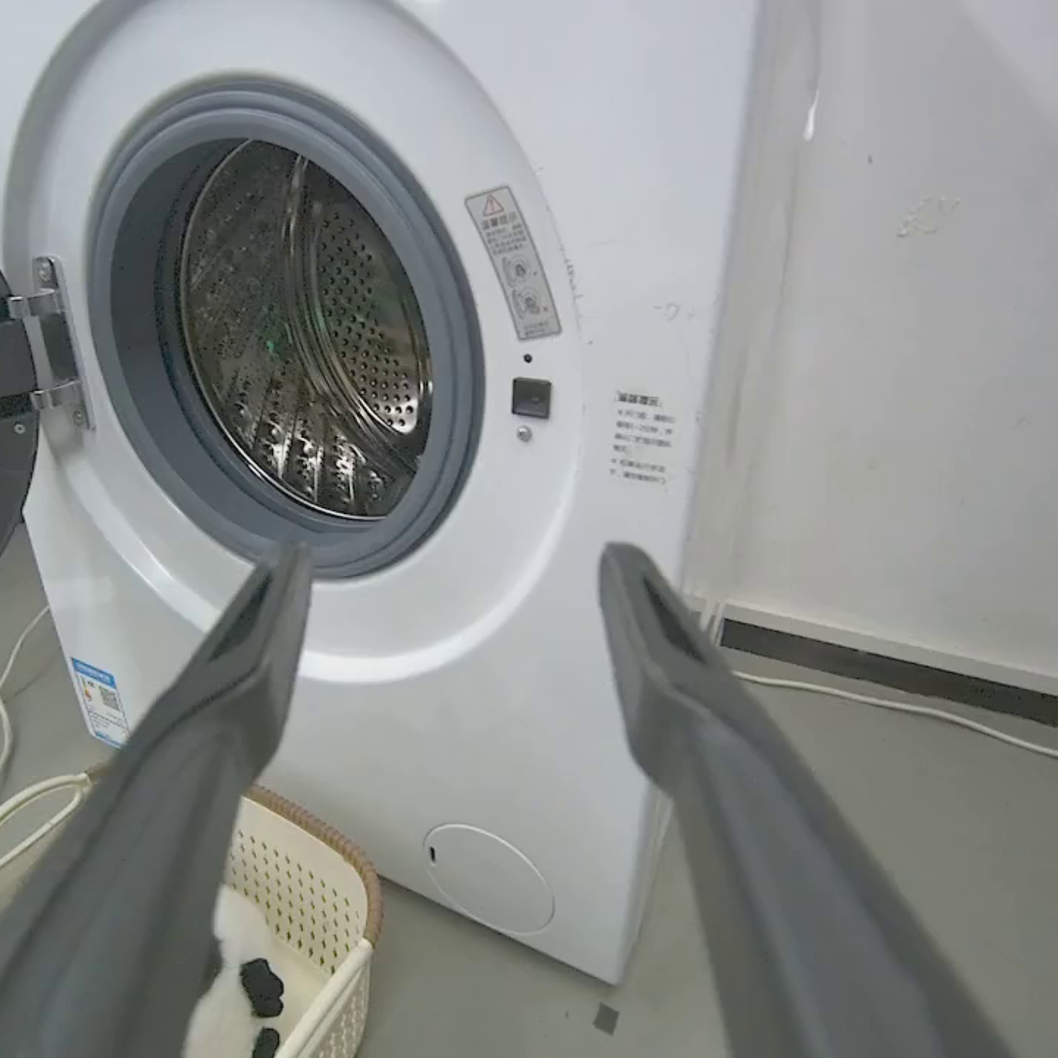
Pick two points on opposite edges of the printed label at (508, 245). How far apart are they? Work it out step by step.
Physical span ~ 8.0 cm
Edge pixels: (487, 191), (544, 337)
Span in pixels = sqrt((544 - 487)**2 + (337 - 191)**2) = 157 px
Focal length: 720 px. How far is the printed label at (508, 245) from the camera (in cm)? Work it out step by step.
Depth = focal length * physical span / span in pixels = 720 * 8.0 / 157 = 36.7 cm
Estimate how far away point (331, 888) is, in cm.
54.4
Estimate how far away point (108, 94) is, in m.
0.47
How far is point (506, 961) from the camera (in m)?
0.60
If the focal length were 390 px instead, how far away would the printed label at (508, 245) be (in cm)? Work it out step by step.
Depth = focal length * physical span / span in pixels = 390 * 8.0 / 157 = 19.9 cm
